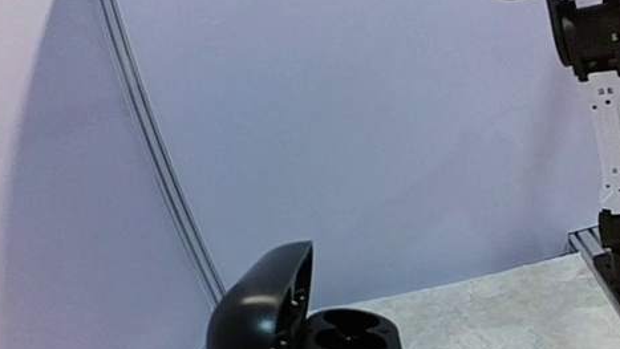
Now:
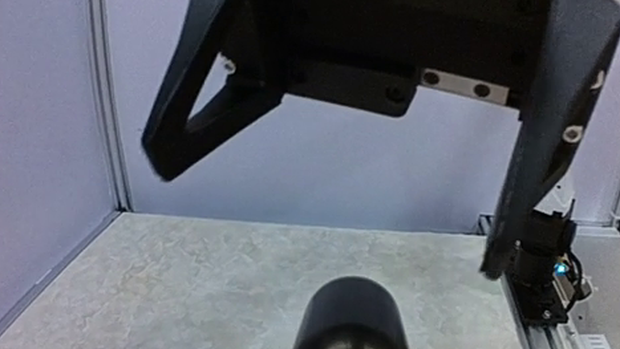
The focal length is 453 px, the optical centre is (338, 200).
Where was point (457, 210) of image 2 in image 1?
[543, 236]
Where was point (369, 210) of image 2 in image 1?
[462, 261]
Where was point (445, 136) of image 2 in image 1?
[512, 168]
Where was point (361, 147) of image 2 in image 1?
[437, 204]
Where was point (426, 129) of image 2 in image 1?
[492, 168]
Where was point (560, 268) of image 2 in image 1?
out of view
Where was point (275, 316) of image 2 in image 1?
out of view
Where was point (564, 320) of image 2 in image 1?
out of view
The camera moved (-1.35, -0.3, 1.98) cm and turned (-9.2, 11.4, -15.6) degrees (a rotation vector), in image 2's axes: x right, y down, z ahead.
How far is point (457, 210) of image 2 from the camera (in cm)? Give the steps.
Same point in image 1: (543, 236)
Lens distortion: too large to triangulate
Depth ≈ 83.0 cm
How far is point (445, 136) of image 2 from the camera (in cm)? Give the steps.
Same point in image 1: (512, 168)
Lens distortion: too large to triangulate
Depth ≈ 77.2 cm
